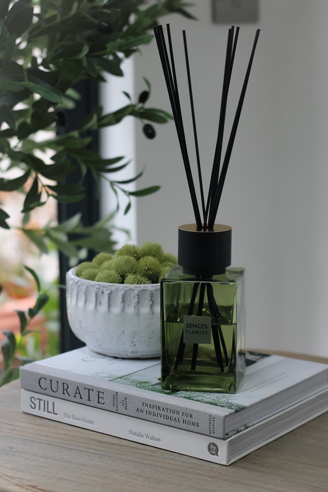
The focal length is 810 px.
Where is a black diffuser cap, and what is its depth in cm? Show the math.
Position in the image: (204, 249)
Opposite edges: (177, 249), (230, 250)
Apparent span = sqrt((230 - 177)^2 + (250 - 249)^2) = 53 px
Actual span ≈ 5.8 cm
Distance from the camera = focal length * actual span / apparent span = 810 * 5.8 / 53 = 88.6 cm
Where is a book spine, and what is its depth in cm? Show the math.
Position in the image: (125, 427)
Opposite edges: (21, 399), (226, 454)
Apparent span = sqrt((226 - 21)^2 + (454 - 399)^2) = 212 px
Actual span ≈ 23.7 cm
Distance from the camera = focal length * actual span / apparent span = 810 * 23.7 / 212 = 90.6 cm
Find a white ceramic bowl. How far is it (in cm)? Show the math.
Position in the image: (115, 317)
Opposite edges: (67, 294), (159, 337)
Apparent span = sqrt((159 - 67)^2 + (337 - 294)^2) = 102 px
Actual span ≈ 12.5 cm
Distance from the camera = focal length * actual span / apparent span = 810 * 12.5 / 102 = 99.3 cm
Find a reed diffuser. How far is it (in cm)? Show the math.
Position in the image: (203, 260)
Opposite edges: (183, 31), (203, 390)
Apparent span = sqrt((203 - 183)^2 + (390 - 31)^2) = 360 px
Actual span ≈ 39.7 cm
Distance from the camera = focal length * actual span / apparent span = 810 * 39.7 / 360 = 89.3 cm
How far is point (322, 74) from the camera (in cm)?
147.7
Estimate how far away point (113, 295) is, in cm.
99.3
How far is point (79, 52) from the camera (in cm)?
107.1
